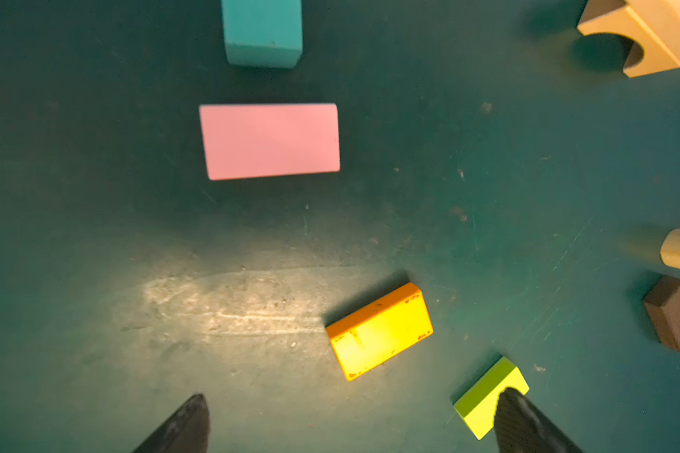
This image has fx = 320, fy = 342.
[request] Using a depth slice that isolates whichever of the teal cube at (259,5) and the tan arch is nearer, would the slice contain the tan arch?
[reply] no
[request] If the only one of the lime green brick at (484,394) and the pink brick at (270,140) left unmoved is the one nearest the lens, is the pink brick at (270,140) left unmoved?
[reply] yes
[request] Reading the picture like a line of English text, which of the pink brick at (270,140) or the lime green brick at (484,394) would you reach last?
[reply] the lime green brick
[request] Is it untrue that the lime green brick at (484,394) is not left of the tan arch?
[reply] yes
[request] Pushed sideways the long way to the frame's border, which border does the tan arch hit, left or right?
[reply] left
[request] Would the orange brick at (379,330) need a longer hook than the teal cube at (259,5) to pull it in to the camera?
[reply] yes
